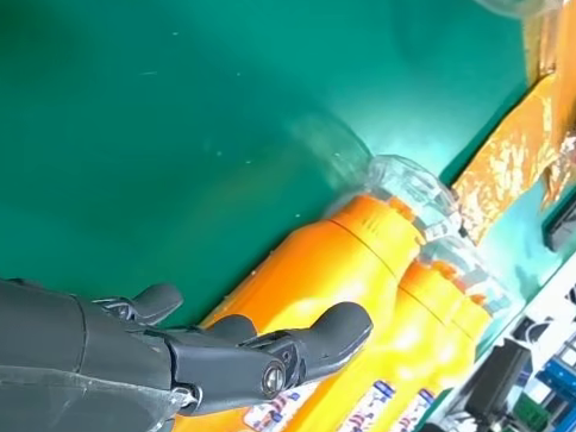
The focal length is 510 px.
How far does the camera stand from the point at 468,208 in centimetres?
44.2

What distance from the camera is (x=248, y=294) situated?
10.61 inches

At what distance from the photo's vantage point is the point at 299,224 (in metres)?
0.311

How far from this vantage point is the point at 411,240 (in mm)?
295

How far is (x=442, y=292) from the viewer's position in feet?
1.283

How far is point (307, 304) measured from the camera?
261 mm
